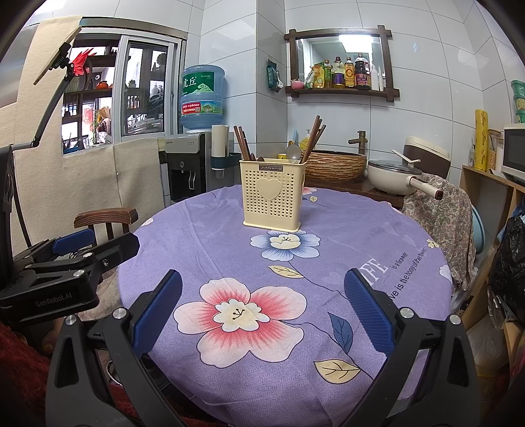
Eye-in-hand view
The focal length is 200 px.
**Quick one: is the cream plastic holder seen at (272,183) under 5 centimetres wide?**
nope

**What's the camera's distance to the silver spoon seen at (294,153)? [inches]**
17.7 inches

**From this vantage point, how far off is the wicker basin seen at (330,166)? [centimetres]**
89.1 centimetres

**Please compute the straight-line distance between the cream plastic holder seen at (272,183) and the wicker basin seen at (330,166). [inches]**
22.6 inches

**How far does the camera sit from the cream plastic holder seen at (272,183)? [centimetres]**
42.5 centimetres

